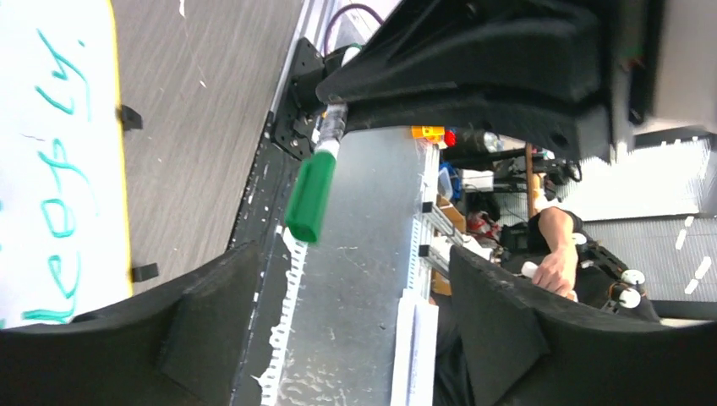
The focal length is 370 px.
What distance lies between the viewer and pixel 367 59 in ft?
0.579

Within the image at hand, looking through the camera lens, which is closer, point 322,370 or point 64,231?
point 64,231

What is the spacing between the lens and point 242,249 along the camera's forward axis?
0.438 ft

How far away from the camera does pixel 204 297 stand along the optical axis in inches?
3.80

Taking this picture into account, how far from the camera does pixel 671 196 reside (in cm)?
358.7

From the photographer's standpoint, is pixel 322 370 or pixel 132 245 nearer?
pixel 132 245

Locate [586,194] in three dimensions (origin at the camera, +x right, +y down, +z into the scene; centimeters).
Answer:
(245.8, -12.1, 390.9)

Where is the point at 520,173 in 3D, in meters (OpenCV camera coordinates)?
(1.638, -0.318, 3.681)

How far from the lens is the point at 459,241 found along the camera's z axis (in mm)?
1080

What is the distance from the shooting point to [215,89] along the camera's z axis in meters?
0.441

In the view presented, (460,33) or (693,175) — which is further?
(693,175)

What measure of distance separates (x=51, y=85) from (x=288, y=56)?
15.65 inches

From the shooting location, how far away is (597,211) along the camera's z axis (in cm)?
384.9

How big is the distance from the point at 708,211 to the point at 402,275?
4.173 m

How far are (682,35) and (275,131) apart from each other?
0.463 meters

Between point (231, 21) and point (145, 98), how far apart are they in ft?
0.579

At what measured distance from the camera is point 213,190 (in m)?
0.424

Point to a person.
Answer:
(558, 255)
